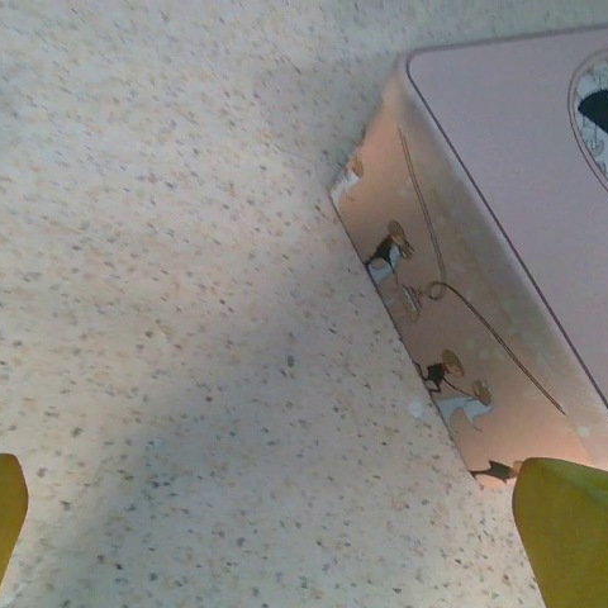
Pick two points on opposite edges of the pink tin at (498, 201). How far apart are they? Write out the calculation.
Physical span ≈ 18.8 cm
Endpoints: (498, 42), (498, 483)
Span in the image = 483 − 42 = 441 px
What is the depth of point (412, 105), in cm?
18.7
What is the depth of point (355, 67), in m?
0.310
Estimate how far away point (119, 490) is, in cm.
19.0
